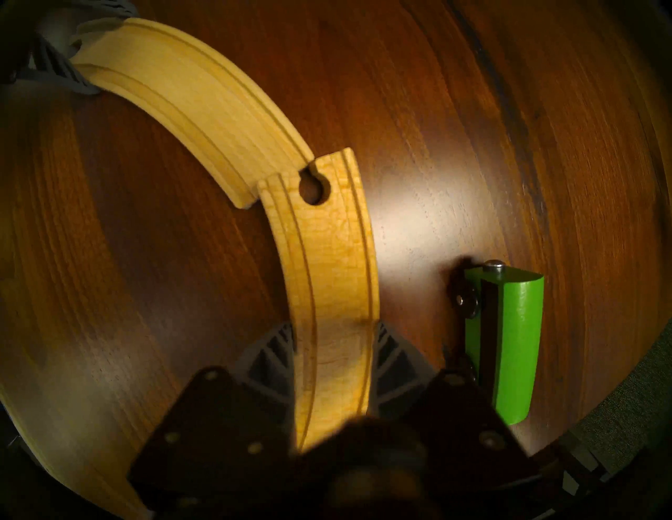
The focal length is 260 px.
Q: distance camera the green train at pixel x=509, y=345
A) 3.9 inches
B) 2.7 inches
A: A)
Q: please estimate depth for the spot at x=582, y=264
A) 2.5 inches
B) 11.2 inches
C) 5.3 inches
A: C)
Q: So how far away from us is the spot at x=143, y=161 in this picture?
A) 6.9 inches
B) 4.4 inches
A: B)
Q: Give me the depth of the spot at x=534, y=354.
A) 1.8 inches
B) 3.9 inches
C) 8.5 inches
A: B)
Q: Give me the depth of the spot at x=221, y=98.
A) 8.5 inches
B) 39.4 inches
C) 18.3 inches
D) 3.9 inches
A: D)
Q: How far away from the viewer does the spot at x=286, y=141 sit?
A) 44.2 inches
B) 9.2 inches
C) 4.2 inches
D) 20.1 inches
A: C)
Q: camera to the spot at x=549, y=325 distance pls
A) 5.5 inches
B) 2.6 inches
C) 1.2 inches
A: A)
